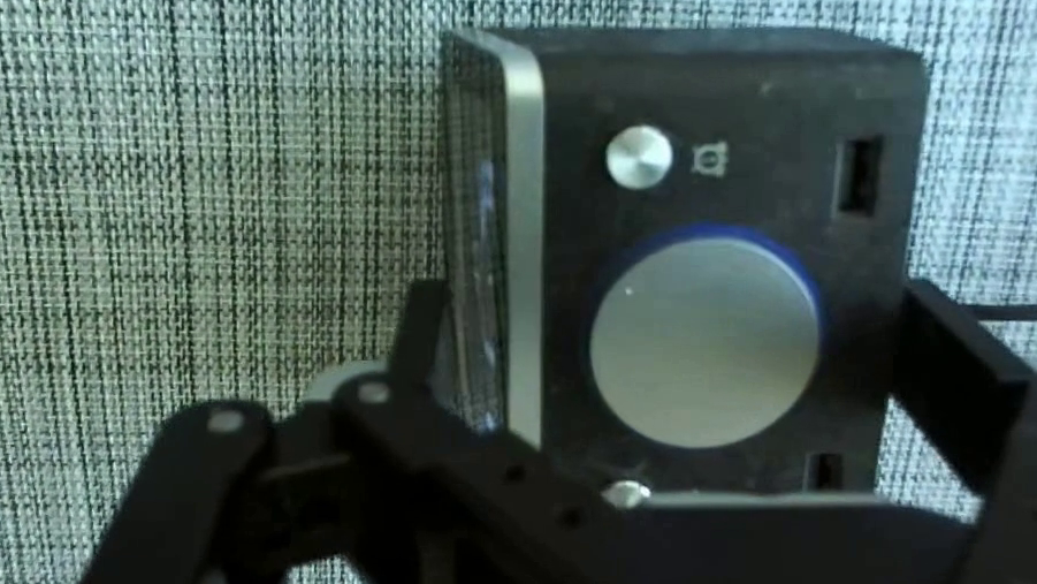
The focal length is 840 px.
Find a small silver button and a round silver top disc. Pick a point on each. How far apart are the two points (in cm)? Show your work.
Small silver button: pixel (641, 153), depth ≈ 13.4 cm
Round silver top disc: pixel (703, 340), depth ≈ 14.1 cm
Gap across the image ≈ 3.3 cm
Depth gap = 14.1 − 13.4 = 0.7 cm
Distance = √(gap across the image² + depth gap²) = √(3.3² + 0.7²) = 3.4 cm
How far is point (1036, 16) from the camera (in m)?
0.20
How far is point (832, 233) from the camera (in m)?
0.14
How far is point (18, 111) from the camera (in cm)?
19.0
